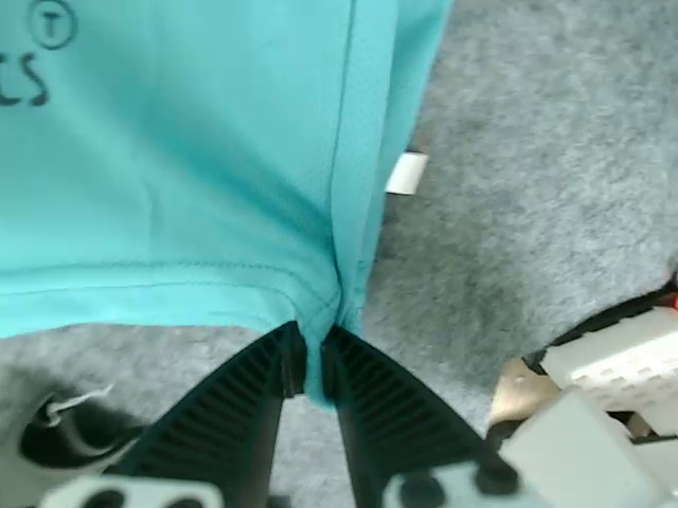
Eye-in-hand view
<question>Along the viewing direction, how far away is the surface at (577, 217)? [cm] Leave out the unit.</question>
<answer>17</answer>
<question>Give an estimate of the distance between the surface at (408, 322) and the surface at (337, 49). [cm] Leave out the unit.</question>
<answer>10</answer>
<question>Distance between the surface at (549, 289) and the surface at (577, 217) please
[cm] Leave out the unit.</question>
<answer>3</answer>
